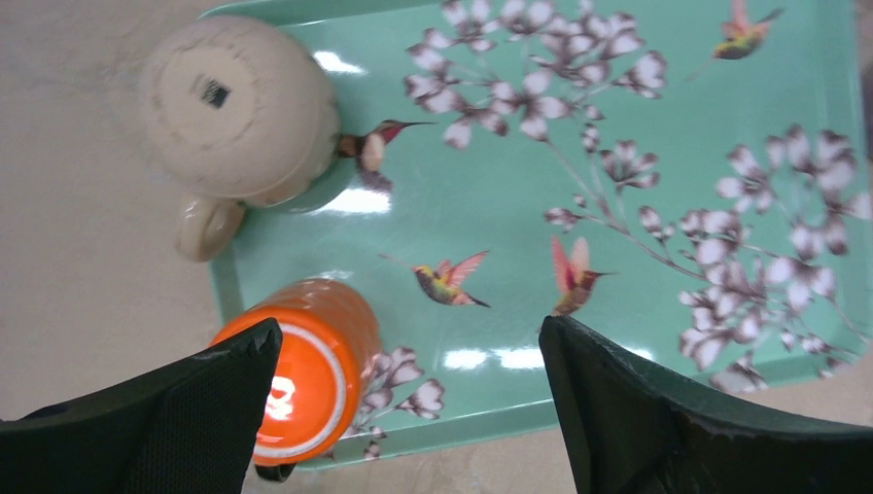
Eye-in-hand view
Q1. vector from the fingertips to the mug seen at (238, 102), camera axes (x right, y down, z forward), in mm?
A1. (-88, -94, 57)

